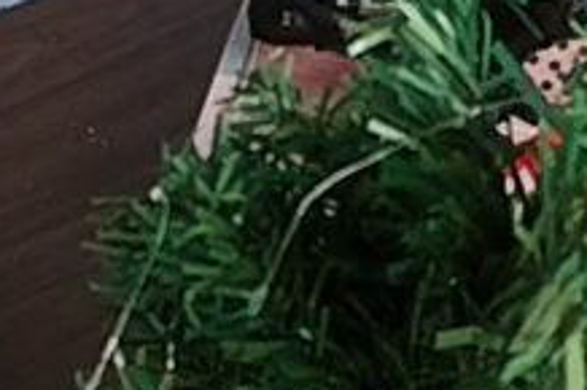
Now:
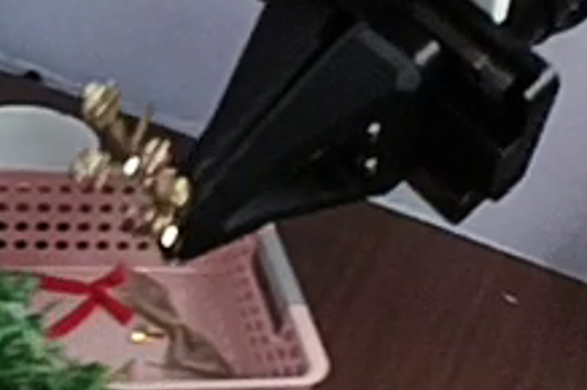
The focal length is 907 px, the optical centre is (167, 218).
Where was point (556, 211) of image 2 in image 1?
out of view
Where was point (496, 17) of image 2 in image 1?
out of view
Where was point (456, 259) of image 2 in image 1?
out of view
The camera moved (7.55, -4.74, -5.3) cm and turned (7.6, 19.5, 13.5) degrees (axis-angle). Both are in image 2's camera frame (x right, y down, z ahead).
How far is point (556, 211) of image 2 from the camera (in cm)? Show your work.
Match in image 1: out of view, so can't triangulate
Estimated depth ≈ 79.6 cm
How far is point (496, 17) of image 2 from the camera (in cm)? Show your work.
Match in image 1: out of view, so can't triangulate
Estimated depth ≈ 23.5 cm
